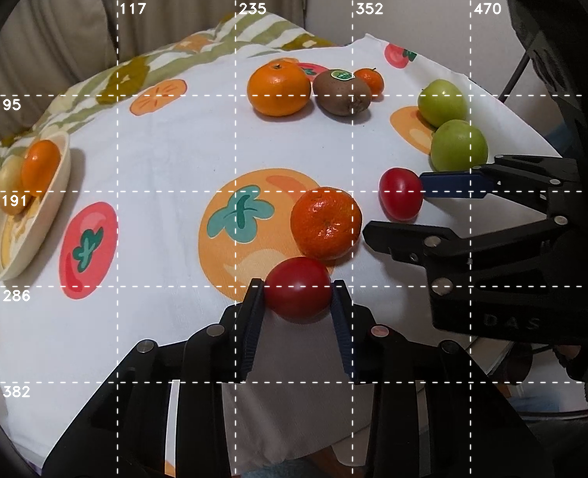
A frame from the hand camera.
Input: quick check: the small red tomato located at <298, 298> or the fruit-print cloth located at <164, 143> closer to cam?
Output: the small red tomato
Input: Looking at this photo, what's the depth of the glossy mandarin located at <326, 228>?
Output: 12.1 centimetres
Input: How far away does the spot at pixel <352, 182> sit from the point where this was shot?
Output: 16.7 centimetres
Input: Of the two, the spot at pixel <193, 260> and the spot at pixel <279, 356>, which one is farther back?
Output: the spot at pixel <193, 260>
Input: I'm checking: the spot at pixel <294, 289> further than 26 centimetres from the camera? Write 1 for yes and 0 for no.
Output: 0
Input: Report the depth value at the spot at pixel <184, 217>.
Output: 15.2 centimetres
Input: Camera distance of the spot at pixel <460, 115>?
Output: 17.4 centimetres
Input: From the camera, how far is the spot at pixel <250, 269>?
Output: 13.7 centimetres
